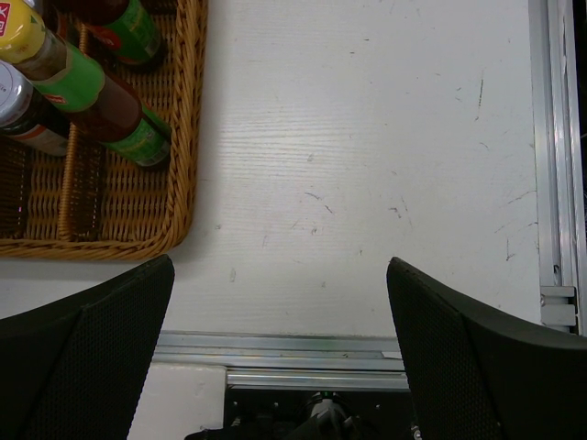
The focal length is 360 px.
nearest to cam (the surface at (219, 152)|the surface at (91, 301)): the surface at (91, 301)
larger camera distance the surface at (458, 324) or the surface at (275, 263): the surface at (275, 263)
the surface at (353, 23) z-depth: 38.6 cm
the surface at (422, 44) depth from viewpoint: 38.3 cm
distance from the surface at (422, 44) to the surface at (458, 324): 38.1 cm
